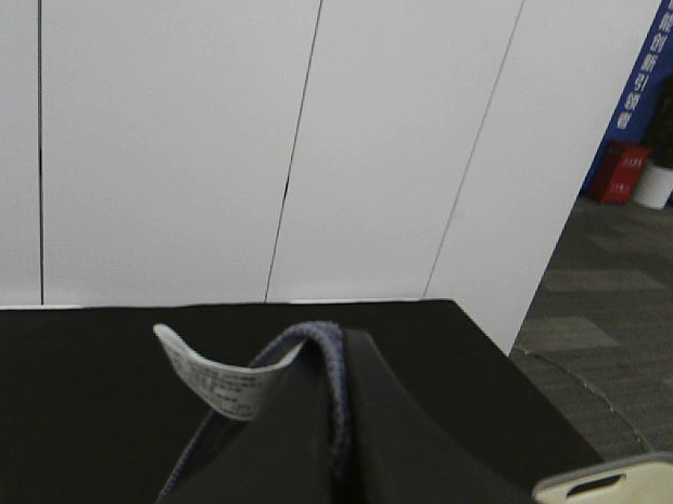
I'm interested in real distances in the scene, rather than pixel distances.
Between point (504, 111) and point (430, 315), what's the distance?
~46.4 cm
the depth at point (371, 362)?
~10.1 cm
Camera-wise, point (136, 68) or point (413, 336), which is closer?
point (136, 68)
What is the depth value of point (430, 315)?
~119.1 cm
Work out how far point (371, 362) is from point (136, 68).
~85.5 cm
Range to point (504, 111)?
~110.9 cm
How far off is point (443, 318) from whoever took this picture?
~119.3 cm
